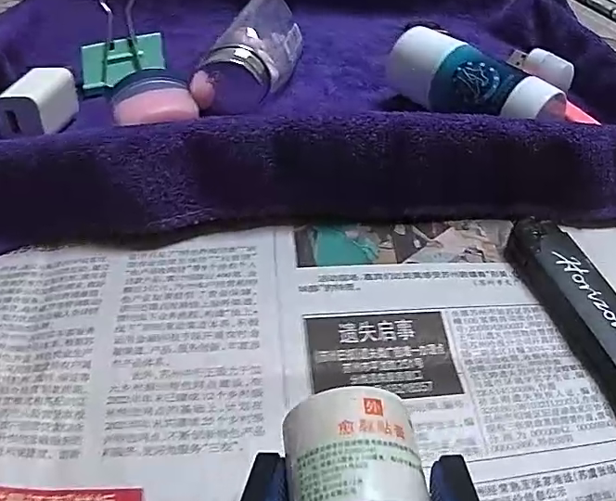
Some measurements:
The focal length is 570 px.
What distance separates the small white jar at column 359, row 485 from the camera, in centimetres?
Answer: 9.8 centimetres.
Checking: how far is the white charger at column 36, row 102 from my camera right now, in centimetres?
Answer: 21.5 centimetres.
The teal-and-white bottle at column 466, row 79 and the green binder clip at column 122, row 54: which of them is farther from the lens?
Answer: The green binder clip.
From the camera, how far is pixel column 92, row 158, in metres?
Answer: 0.174 metres.
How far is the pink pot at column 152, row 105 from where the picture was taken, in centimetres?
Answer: 22.0 centimetres.
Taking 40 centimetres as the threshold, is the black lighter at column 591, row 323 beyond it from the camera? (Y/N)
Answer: N.
